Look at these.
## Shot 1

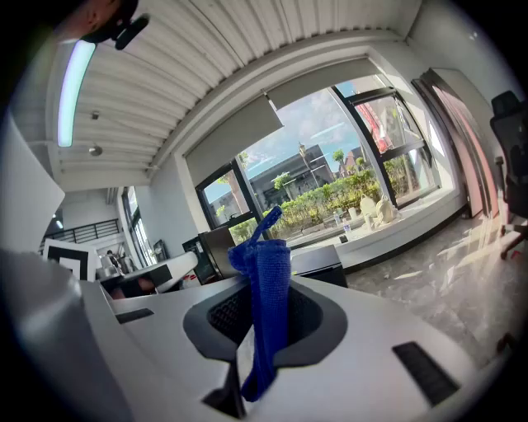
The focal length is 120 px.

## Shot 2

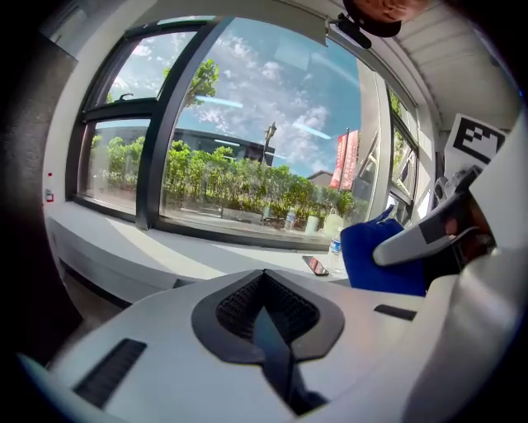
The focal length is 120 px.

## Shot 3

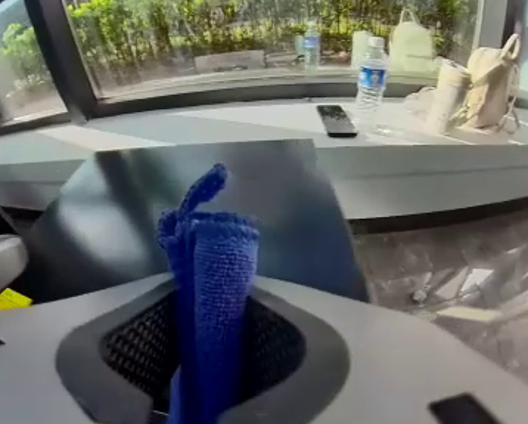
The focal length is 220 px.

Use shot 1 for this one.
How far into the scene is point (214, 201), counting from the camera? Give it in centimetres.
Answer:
205 cm
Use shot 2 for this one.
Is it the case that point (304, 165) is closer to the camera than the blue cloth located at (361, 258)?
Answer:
No
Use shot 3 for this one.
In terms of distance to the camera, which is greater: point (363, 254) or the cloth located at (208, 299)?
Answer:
Point (363, 254)
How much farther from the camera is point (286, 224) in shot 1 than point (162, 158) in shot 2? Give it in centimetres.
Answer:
122 cm
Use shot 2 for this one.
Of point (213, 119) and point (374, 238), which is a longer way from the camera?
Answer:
Point (213, 119)
